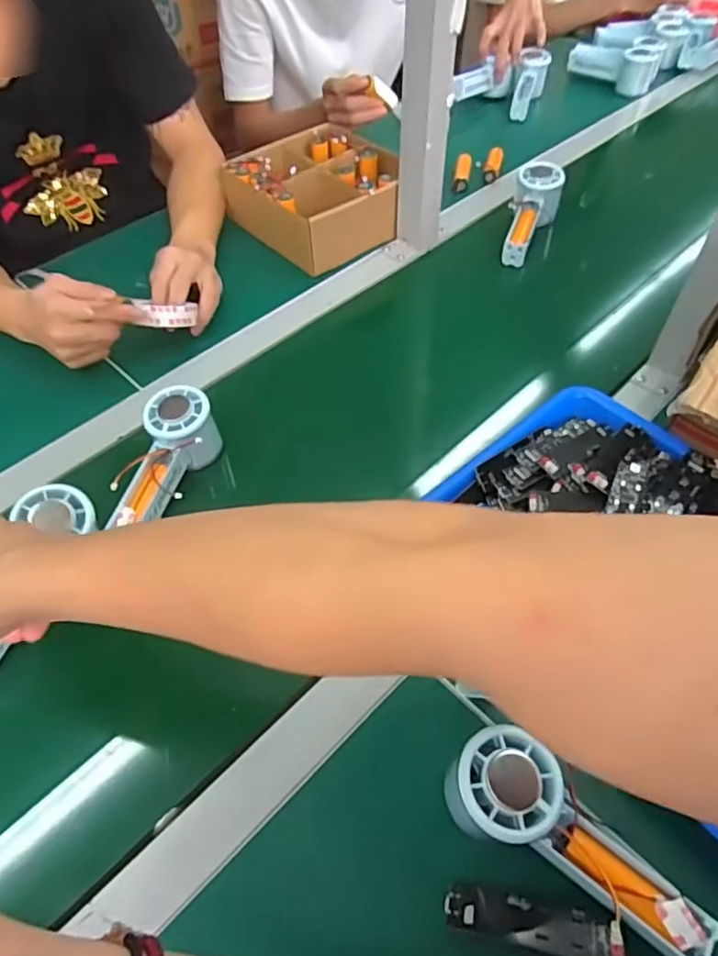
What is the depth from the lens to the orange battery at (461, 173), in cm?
85.0
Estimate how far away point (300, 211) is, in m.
0.723
